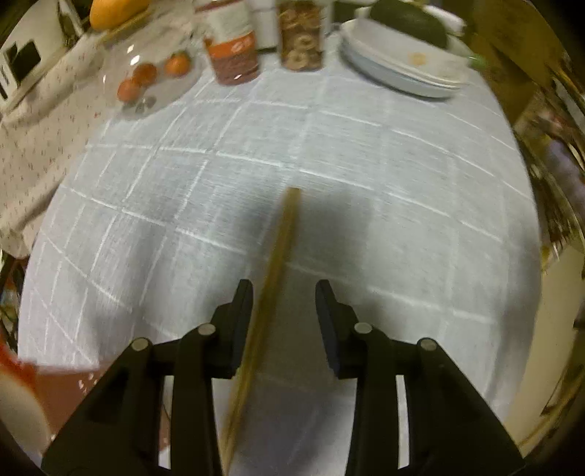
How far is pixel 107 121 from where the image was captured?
0.228 metres

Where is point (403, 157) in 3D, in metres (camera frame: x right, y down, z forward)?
(0.101, -0.061, 0.162)

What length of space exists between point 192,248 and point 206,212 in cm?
2.8

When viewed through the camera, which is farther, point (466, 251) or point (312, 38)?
point (312, 38)

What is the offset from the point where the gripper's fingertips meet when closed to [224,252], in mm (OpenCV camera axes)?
(-38, -20, 14)

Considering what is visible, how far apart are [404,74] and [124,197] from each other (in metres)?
0.299

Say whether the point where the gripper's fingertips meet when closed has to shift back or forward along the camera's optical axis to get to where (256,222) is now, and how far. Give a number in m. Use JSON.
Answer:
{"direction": "forward", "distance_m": 0.020}

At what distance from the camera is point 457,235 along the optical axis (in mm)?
134

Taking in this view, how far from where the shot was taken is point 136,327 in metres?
0.129

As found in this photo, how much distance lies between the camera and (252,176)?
0.164 metres

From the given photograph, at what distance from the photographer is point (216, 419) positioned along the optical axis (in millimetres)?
105

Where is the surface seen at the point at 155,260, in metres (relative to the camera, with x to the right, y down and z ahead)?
(-0.094, 0.022, 0.146)

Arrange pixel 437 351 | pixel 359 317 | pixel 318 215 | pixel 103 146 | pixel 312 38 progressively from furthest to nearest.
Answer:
pixel 103 146 → pixel 312 38 → pixel 318 215 → pixel 359 317 → pixel 437 351

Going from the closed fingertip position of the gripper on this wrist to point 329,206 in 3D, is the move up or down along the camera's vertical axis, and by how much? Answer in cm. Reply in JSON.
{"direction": "up", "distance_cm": 5.1}

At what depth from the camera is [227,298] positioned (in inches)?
5.27

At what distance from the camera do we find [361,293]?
129 mm

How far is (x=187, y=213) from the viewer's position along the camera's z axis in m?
0.158

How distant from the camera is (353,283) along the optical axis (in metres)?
0.132

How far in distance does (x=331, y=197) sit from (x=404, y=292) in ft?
0.266

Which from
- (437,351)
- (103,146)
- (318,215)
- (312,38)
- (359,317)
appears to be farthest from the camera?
(103,146)

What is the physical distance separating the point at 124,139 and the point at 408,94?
33.4cm

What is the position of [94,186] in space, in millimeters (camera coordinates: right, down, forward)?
(-209, -49, 182)

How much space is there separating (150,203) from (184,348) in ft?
0.457

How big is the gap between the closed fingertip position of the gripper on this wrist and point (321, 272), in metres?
0.027

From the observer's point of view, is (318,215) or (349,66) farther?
(349,66)

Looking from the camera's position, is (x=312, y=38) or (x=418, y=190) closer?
(x=418, y=190)

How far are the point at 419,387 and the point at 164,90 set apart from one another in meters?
0.356
